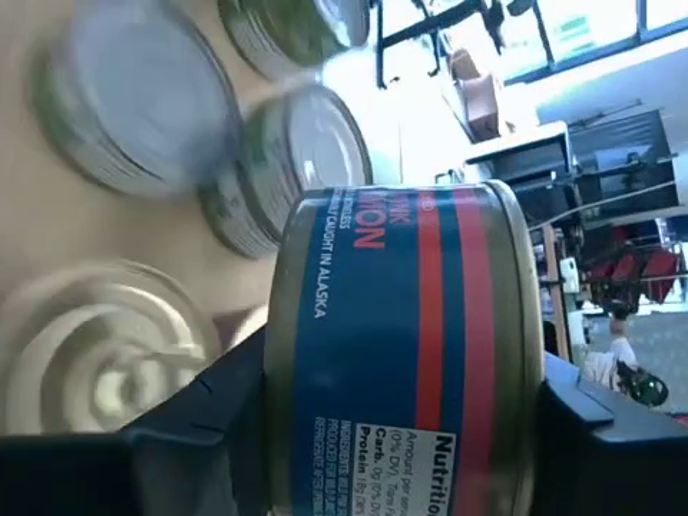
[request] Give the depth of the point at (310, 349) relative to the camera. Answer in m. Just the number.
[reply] 0.074
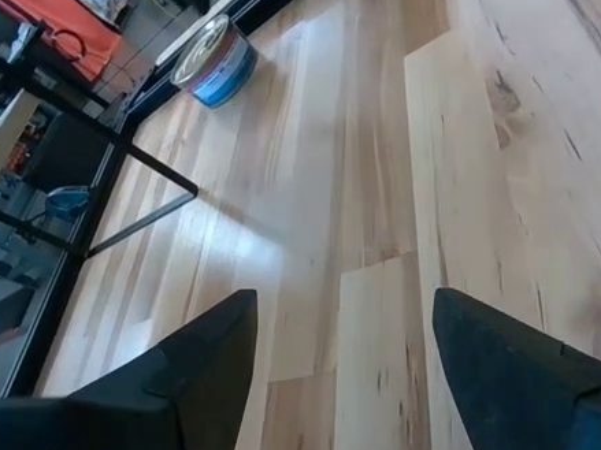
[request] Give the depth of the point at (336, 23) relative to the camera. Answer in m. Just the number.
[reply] 0.373
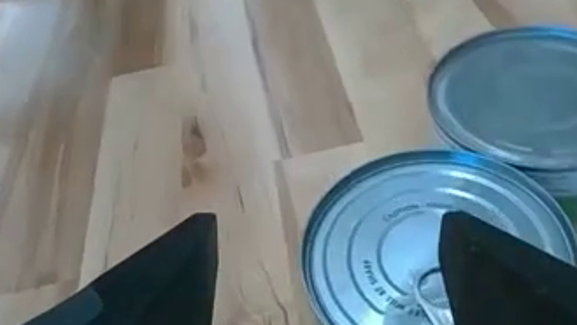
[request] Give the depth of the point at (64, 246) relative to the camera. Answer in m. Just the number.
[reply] 0.254
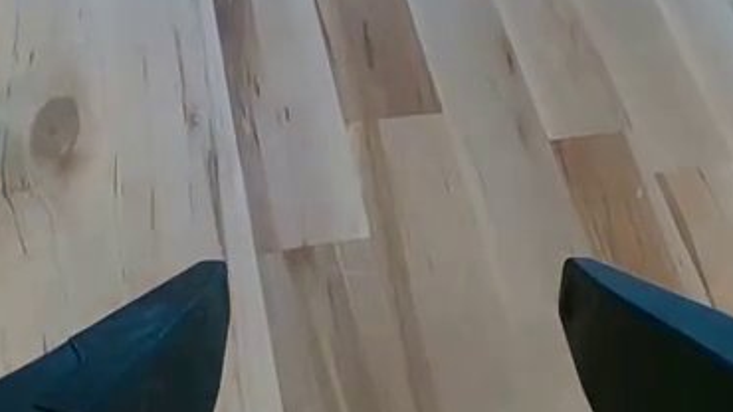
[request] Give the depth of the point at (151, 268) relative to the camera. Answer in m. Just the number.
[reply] 0.222
